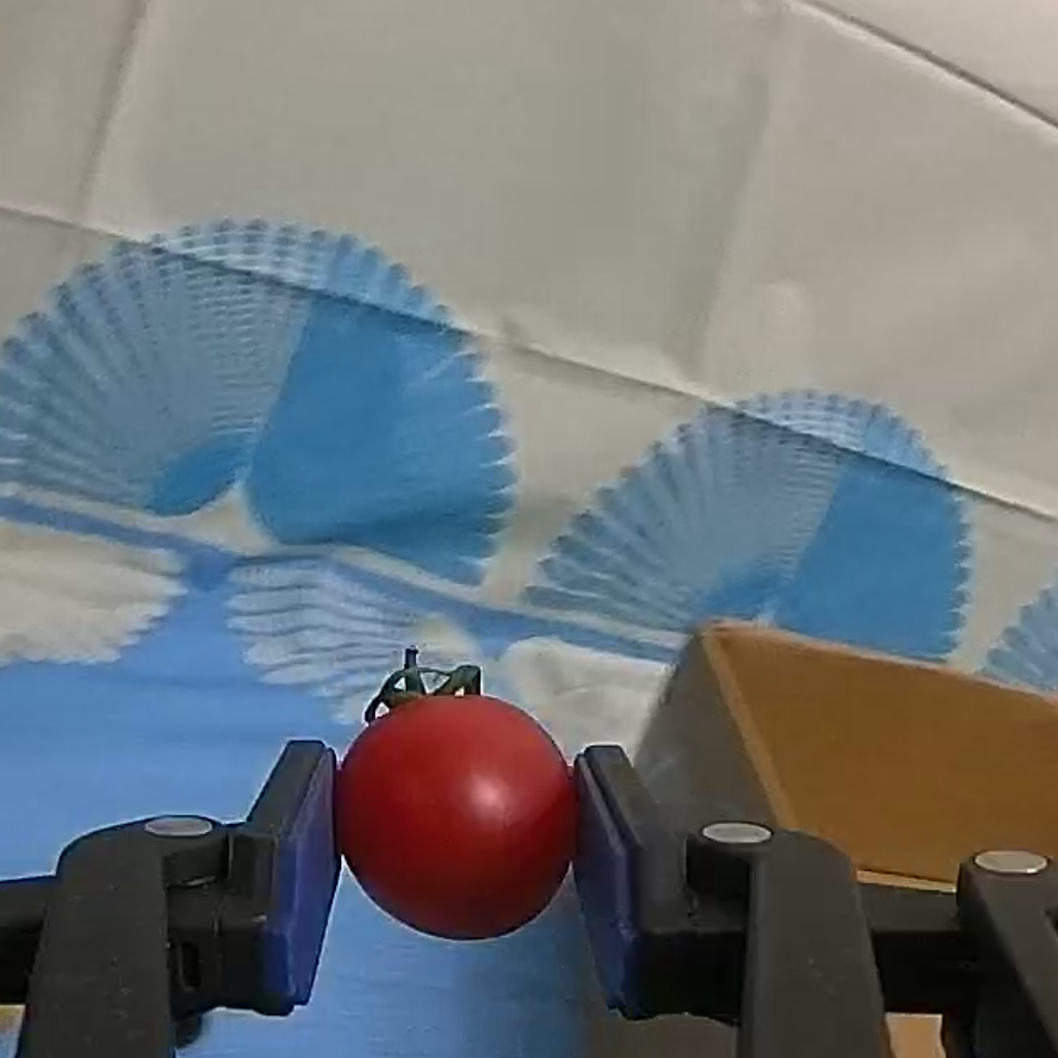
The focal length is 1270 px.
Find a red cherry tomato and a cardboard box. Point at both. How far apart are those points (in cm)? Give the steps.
Red cherry tomato: pixel (455, 793), depth: about 13.8 cm
Cardboard box: pixel (907, 763), depth: about 49.0 cm
Offset across the image: about 20.3 cm
Depth offset = 49.0 - 13.8 = 35.2 cm
Distance = sqrt(offset across the image^2 + depth offset^2) = sqrt(20.3^2 + 35.2^2) = 40.6 cm
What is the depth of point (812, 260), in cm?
64.6
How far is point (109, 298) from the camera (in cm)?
56.8
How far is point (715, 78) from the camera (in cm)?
61.5
